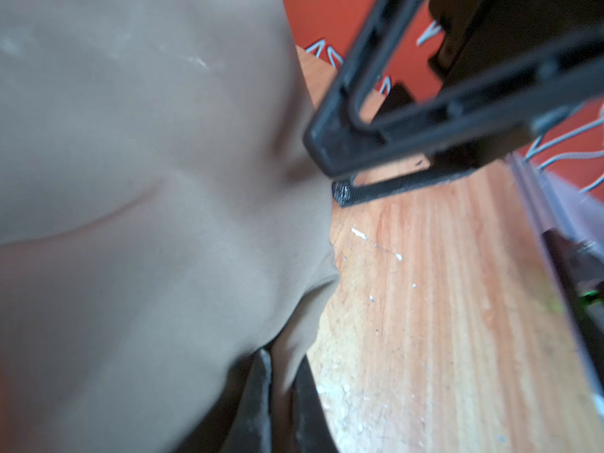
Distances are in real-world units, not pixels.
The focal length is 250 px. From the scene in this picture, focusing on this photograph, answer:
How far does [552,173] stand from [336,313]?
520mm

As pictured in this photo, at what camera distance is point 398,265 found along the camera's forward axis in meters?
0.187

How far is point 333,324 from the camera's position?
0.463ft

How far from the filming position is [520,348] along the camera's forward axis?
0.605 ft

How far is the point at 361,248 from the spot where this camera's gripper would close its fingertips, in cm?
10.4

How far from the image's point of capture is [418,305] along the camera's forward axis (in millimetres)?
173

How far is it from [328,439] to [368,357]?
0.271 feet

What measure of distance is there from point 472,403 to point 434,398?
0.025 metres

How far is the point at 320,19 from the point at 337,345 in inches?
19.71

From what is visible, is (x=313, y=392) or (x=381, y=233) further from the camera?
(x=381, y=233)

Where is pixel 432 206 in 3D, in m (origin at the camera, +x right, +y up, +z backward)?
(0.124, 0.018, -0.251)

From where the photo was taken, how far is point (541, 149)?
44.4 cm

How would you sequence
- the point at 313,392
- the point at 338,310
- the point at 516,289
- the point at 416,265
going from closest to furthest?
the point at 313,392
the point at 338,310
the point at 416,265
the point at 516,289

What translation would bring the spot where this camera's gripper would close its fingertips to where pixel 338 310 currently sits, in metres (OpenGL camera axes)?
(0.026, 0.003, -0.051)

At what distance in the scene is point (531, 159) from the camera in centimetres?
45.5

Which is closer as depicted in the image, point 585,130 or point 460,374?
point 460,374

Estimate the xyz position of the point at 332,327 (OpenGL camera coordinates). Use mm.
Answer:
(16, -51, -140)

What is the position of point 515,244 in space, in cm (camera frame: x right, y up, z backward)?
(20.8, -1.6, -26.4)

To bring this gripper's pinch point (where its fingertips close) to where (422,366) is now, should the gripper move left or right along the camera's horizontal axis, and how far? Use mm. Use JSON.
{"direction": "right", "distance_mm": 72}

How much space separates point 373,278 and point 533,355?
12.1 centimetres

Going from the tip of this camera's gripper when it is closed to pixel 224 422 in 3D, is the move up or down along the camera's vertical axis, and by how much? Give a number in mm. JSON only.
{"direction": "down", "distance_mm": 18}

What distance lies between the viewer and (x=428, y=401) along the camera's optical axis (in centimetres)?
13.7

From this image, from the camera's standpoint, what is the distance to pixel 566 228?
0.334 metres

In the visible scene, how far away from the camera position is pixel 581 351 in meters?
0.206

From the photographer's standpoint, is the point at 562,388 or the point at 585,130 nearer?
the point at 562,388

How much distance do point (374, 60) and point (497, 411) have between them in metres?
0.181

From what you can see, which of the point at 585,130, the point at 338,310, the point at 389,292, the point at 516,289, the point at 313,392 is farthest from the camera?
the point at 585,130
